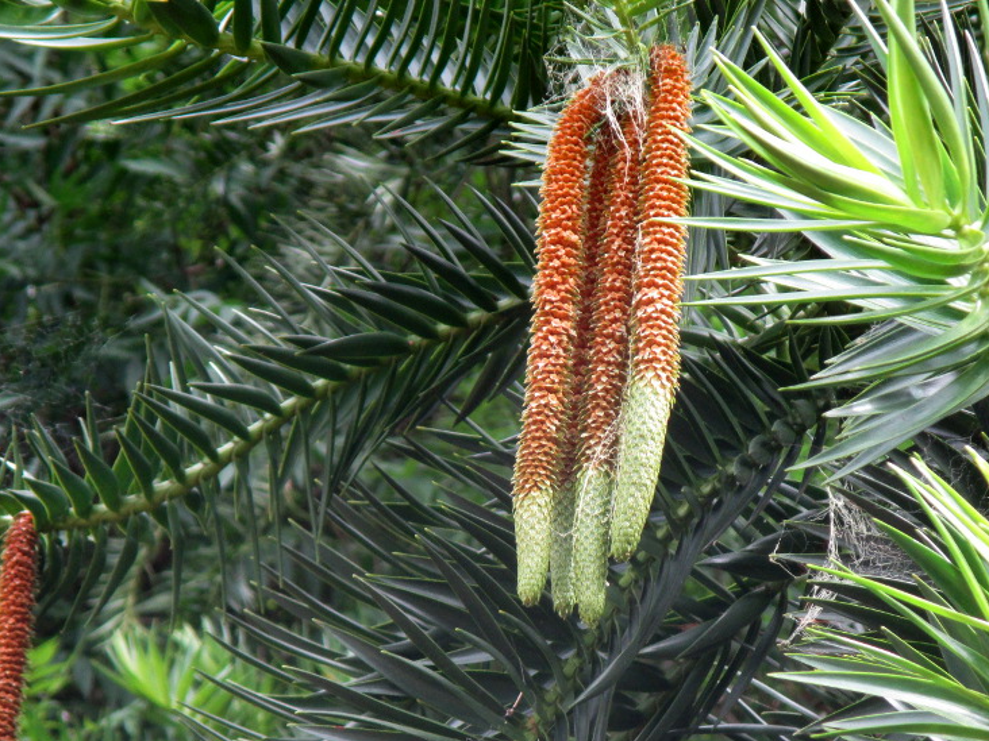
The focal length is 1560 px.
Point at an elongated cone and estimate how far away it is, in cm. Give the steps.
Pixel: (554, 331)
Opposite edges: (526, 602), (582, 88)
Apparent span = sqrt((582 - 526)^2 + (602 - 88)^2) = 517 px
Physical span: about 9.0 cm
Depth = focal length * physical span / apparent span = 1560 * 9.0 / 517 = 27.2 cm
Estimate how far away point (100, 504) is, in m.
0.352
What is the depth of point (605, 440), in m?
0.266
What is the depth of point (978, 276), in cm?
25.0
